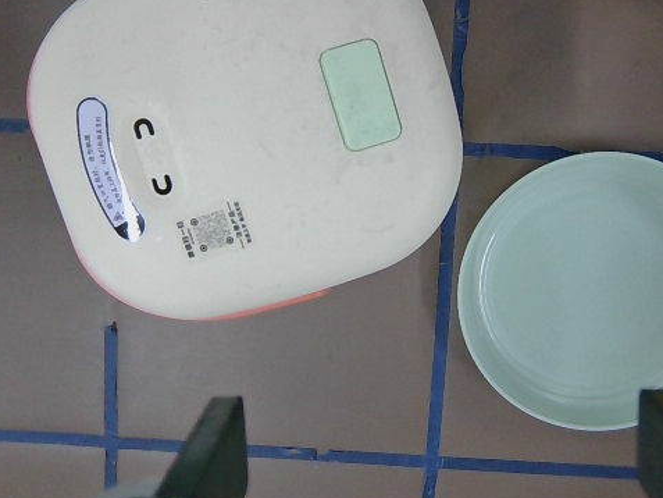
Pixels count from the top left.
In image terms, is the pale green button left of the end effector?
Yes
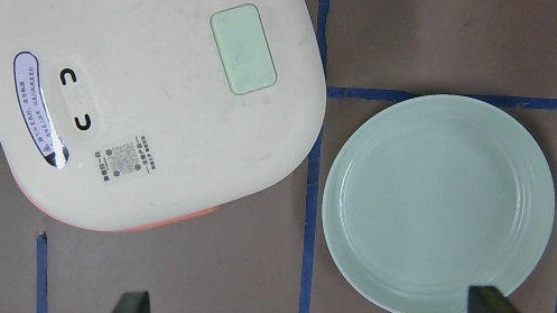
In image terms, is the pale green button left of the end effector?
Yes
